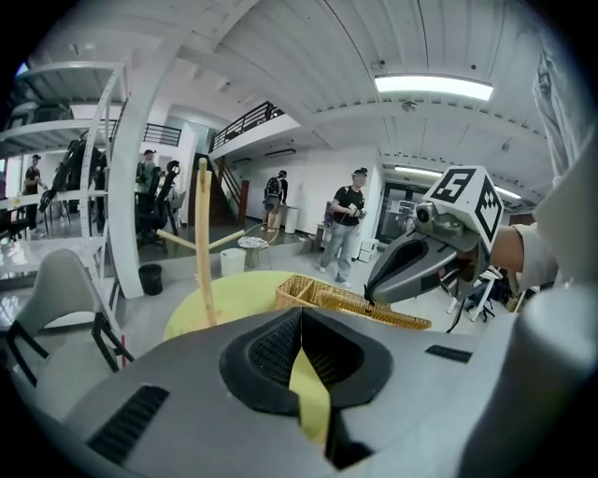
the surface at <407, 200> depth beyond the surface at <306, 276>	3.852 m.
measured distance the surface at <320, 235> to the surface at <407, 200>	3.698 m.
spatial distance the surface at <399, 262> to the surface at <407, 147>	3.890 m.
